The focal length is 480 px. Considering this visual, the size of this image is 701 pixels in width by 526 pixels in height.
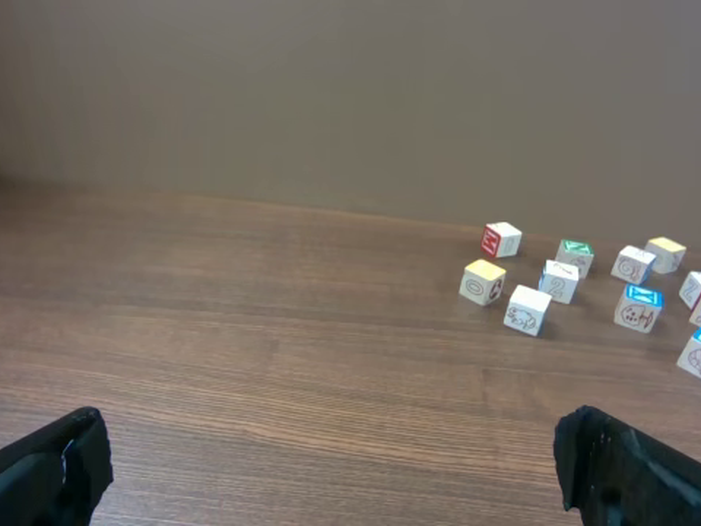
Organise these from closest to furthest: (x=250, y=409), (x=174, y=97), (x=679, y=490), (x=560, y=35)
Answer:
(x=679, y=490) → (x=250, y=409) → (x=560, y=35) → (x=174, y=97)

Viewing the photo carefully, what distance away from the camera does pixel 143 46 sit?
55.2cm

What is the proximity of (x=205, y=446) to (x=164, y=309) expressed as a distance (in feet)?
0.516

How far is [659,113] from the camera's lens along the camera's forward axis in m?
0.534

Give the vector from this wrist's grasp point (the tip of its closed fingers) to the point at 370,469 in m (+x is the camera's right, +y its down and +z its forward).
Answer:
(0.015, 0.092, 0.192)

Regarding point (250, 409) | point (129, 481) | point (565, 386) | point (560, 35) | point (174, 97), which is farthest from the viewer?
point (174, 97)

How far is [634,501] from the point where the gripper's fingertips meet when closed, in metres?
0.052

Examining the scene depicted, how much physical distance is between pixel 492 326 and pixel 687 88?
1.166 ft

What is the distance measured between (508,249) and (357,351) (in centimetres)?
25.4

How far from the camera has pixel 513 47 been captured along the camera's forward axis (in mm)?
516

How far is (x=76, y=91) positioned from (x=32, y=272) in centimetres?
26.8

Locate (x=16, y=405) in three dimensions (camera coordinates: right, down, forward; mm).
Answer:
(-220, 94, 305)

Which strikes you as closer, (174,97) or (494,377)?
(494,377)

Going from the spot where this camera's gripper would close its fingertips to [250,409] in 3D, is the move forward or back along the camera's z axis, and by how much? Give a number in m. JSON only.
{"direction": "forward", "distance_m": 0.224}

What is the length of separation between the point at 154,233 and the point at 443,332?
339 millimetres

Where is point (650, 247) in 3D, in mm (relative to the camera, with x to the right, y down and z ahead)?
(346, -18, 550)

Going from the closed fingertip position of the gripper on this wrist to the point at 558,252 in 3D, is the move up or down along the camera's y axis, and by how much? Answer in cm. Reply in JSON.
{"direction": "up", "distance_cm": 4.6}

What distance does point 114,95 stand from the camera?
0.583m

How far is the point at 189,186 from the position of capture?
2.080 feet

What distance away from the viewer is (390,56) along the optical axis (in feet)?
1.744

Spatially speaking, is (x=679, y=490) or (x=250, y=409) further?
(x=250, y=409)

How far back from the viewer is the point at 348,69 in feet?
1.781

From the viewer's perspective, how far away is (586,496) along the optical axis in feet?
0.302

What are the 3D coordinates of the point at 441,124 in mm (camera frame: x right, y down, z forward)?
(108, -163, 564)

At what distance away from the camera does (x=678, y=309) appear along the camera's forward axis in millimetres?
482

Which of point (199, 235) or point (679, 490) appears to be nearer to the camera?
point (679, 490)

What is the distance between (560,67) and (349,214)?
293mm
